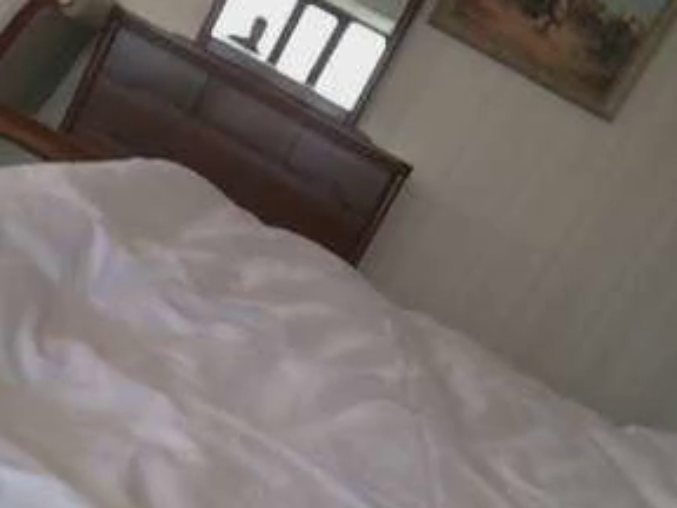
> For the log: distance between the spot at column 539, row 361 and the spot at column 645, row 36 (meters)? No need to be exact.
1.3 metres
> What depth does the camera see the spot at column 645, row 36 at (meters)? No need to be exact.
3.6 metres
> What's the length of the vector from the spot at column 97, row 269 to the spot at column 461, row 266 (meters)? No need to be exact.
3.0 metres
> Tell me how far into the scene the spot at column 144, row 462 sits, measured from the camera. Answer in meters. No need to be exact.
0.5 metres
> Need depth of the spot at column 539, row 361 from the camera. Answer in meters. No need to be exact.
3.8 metres
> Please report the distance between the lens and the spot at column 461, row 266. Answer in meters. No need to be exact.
3.7 metres
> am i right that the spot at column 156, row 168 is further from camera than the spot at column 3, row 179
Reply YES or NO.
YES
